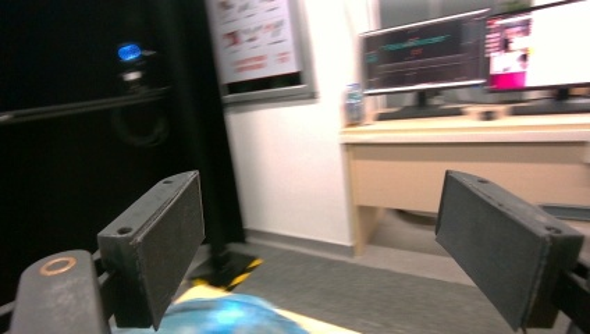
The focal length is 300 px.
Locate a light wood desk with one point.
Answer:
(479,159)

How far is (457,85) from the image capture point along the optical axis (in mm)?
1531

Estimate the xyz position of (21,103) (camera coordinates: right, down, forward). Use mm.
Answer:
(-971, -225, 1070)

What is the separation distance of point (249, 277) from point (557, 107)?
165.6cm

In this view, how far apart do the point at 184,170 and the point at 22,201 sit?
70.1cm

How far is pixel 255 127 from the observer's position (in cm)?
174.0

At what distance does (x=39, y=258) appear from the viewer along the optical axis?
1192mm

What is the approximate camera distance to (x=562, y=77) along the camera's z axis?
1.296m

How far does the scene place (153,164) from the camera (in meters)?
1.559

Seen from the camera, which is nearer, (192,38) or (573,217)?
(573,217)

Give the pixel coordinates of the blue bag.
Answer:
(224, 315)

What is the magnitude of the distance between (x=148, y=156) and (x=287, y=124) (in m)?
0.732

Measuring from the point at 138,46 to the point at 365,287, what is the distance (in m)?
1.567

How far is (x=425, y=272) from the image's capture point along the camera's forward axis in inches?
58.48

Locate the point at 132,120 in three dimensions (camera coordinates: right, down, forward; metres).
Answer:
(-0.776, -0.223, 1.448)

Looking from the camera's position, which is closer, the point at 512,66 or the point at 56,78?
the point at 56,78

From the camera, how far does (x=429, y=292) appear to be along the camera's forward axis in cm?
135.6

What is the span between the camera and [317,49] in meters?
1.408

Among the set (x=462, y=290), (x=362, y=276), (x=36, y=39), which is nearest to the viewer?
(x=36, y=39)
